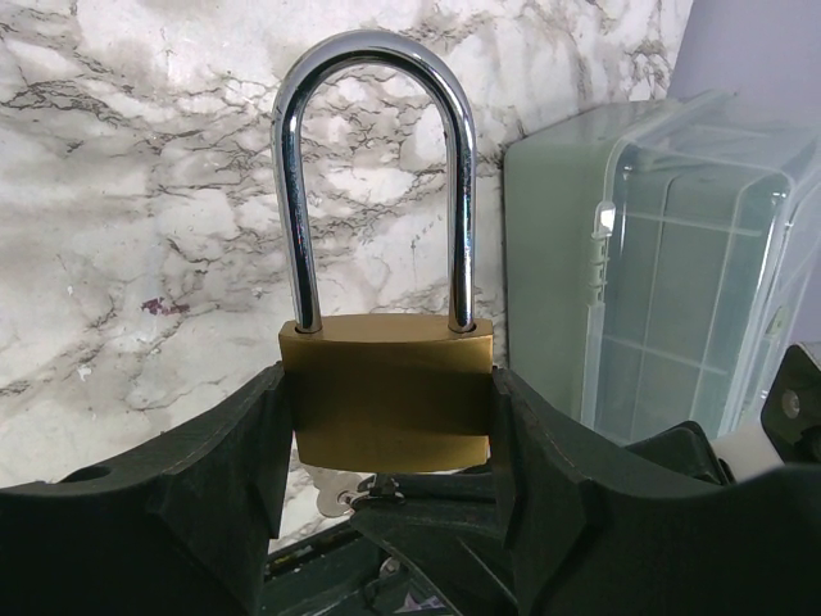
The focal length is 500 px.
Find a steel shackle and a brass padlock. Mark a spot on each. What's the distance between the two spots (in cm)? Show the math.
Steel shackle: at (354, 48), depth ≈ 10.3 cm
Brass padlock: at (389, 390), depth ≈ 13.6 cm
Gap in the image plane ≈ 7.6 cm
Depth gap = 13.6 - 10.3 = 3.3 cm
Total distance = √(gap in the image plane² + depth gap²) = √(7.6² + 3.3²) = 8.3 cm
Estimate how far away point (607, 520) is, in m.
0.055
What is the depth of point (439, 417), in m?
0.140
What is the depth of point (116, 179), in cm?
24.0
